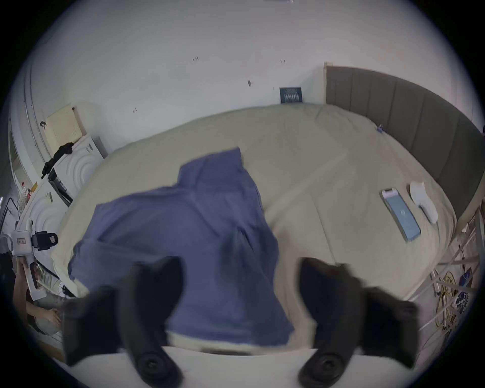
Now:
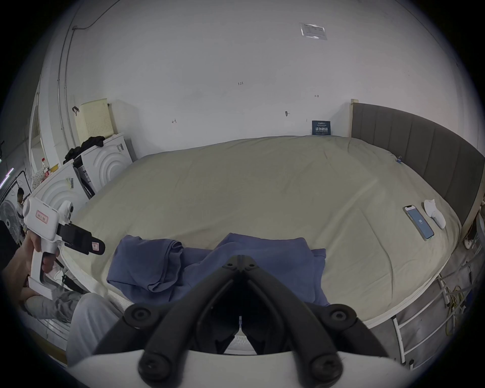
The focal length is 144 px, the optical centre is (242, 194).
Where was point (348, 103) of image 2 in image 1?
[321, 67]
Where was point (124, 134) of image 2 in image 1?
[92, 133]
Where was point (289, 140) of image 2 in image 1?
[250, 112]
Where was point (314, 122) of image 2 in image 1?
[282, 89]
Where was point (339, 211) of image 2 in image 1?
[280, 200]
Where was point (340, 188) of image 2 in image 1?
[291, 168]
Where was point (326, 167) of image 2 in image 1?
[281, 140]
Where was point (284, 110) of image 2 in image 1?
[246, 79]
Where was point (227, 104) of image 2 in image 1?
[184, 83]
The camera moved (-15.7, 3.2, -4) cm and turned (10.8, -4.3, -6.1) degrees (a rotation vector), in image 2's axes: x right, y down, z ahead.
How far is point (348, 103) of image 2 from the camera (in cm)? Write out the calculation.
Same point in image 1: (321, 67)
Lens distortion: too large to triangulate
Estimated depth ≈ 85.1 cm
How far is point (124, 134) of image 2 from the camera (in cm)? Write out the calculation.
Same point in image 1: (92, 133)
Lens distortion: too large to triangulate
Estimated depth ≈ 116.4 cm
